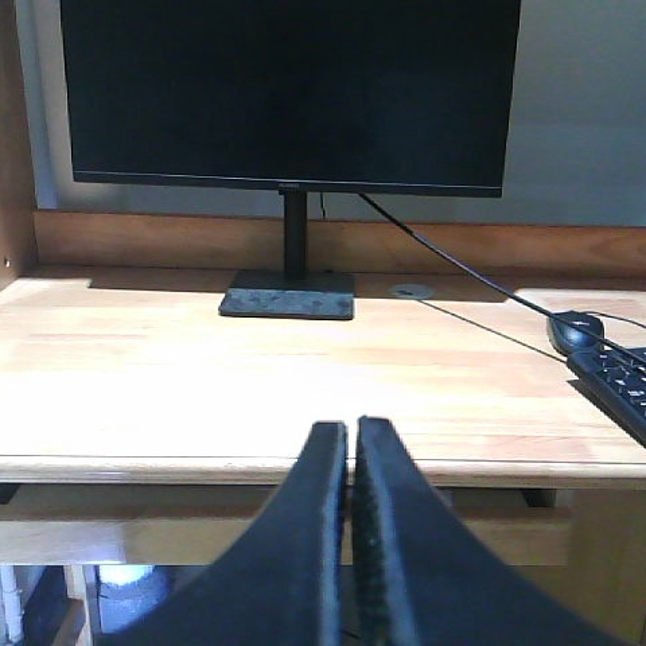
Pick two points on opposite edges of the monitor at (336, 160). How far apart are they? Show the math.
Real size ≈ 53.7 cm
Edge pixels: (72, 160), (505, 160)
Apparent size = 505 − 72 = 433 px
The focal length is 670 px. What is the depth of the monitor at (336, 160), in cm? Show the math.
Depth = focal length × real size / apparent size = 670 × 53.7 / 433 = 83.1 cm
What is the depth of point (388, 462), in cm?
9.9
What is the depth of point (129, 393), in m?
0.646
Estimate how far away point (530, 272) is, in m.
1.070
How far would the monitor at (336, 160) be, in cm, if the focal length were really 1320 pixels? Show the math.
Depth = focal length × real size / apparent size = 1320 × 53.7 / 433 = 163.7 cm
